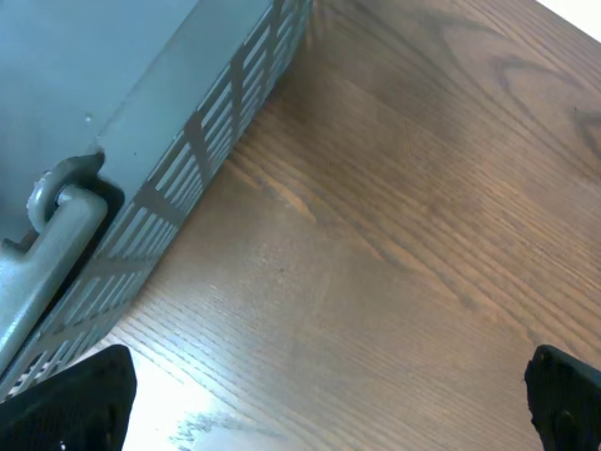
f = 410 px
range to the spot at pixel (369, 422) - 14.5 inches.
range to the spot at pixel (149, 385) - 14.0 inches.
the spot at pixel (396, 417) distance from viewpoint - 14.6 inches.
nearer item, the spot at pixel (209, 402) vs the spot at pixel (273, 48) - The spot at pixel (273, 48).
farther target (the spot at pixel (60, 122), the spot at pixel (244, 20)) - The spot at pixel (60, 122).
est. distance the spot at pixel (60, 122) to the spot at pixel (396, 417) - 15.9 inches.
